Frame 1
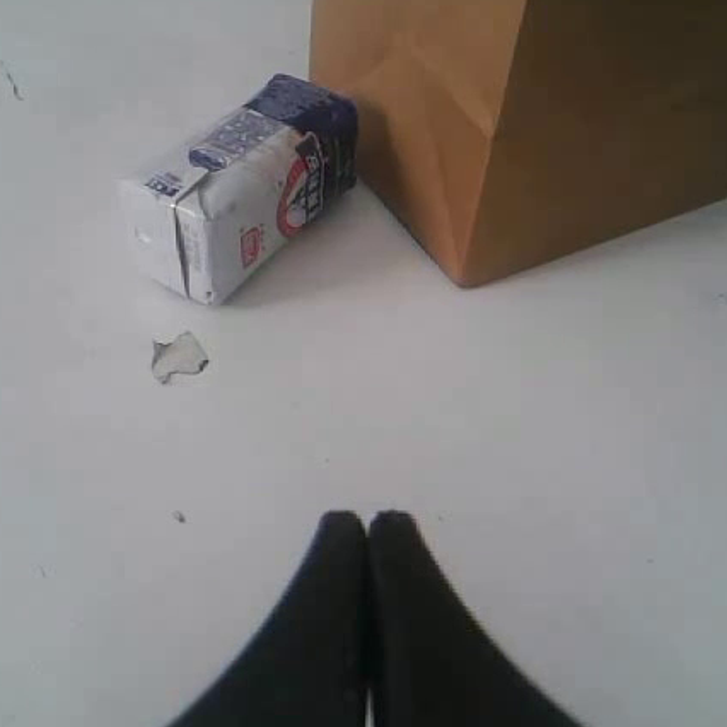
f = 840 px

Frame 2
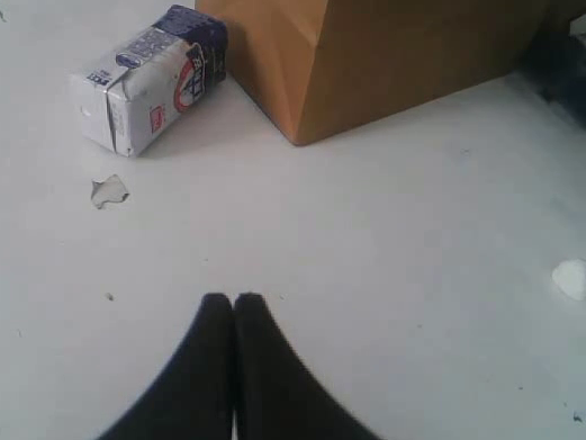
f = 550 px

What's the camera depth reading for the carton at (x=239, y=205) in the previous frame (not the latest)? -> The carton at (x=239, y=205) in the previous frame (not the latest) sits about 30.7 centimetres away.
